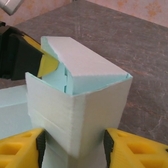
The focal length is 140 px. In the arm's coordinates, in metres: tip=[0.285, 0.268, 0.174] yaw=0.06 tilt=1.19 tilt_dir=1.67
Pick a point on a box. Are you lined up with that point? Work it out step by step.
Box: pixel (76, 105)
Spot straight below the gripper: (74, 134)
Error right in the picture ≈ 0.004 m
Error up in the picture ≈ 0.001 m
Picture right, in the arm's axes = (cos(yaw), sin(yaw)) = (cos(0.06), sin(0.06)) = (0.998, 0.060)
Picture up, in the arm's axes = (-sin(yaw), cos(yaw)) = (-0.060, 0.998)
Move = error right × picture right + error up × picture up = 0.004 × (0.998, 0.060) + 0.001 × (-0.060, 0.998) = (0.004, 0.001) m
Goal = tip + move = (0.285, 0.268) + (0.004, 0.001) = (0.289, 0.269) m
Distance to move = √(0.004² + 0.001²) = 0.004 m
Lined up (within 0.02 m)? 0.004 < 0.02, so yes
